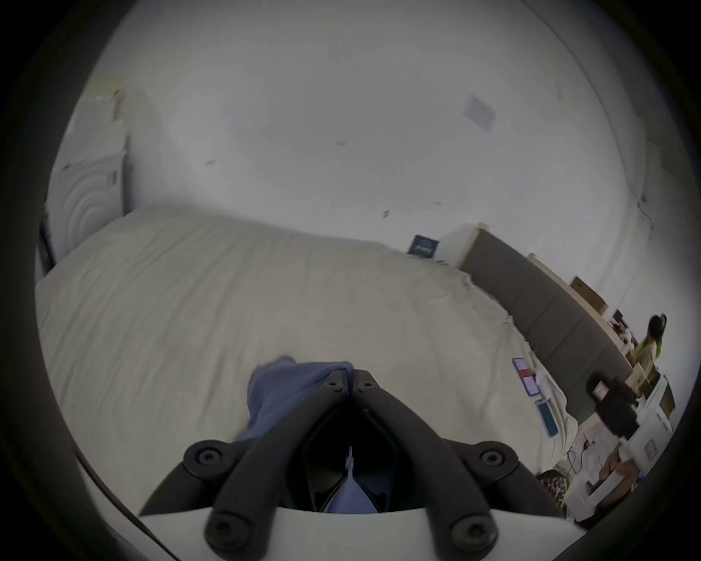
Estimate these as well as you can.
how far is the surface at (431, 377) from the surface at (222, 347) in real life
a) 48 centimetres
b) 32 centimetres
a) 48 centimetres
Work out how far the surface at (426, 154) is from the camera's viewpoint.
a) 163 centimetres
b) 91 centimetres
b) 91 centimetres
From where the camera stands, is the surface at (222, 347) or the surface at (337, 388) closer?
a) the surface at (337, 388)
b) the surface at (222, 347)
a) the surface at (337, 388)
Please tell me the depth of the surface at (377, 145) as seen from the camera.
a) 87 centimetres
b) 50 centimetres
a) 87 centimetres
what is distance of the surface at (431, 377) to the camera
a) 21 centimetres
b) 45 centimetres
b) 45 centimetres
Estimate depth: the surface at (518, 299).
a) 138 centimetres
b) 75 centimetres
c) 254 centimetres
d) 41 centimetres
b) 75 centimetres
